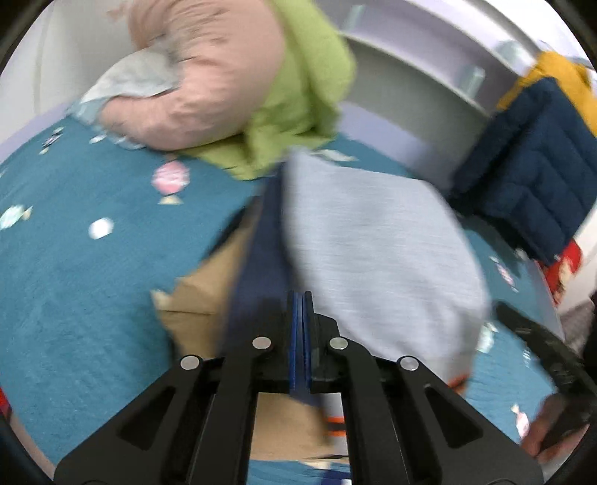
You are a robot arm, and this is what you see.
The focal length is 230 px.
Question: I want to know how far the spot at (108, 164) is from the camera.
Answer: 0.347 metres

Question: How much farther away does the spot at (233, 76) sit than the spot at (305, 409)?
Answer: 0.178 metres

Question: What depth does the camera see the spot at (269, 201) at?
Answer: 0.204 metres

Question: Need depth of the spot at (276, 86) from the camera.
Answer: 0.395 metres

Question: What depth would a depth sensor at the camera report for the spot at (244, 93)?
Answer: 0.354 metres

Question: Distance of the spot at (250, 181) from camera < 0.3 metres? True or false?
Answer: False

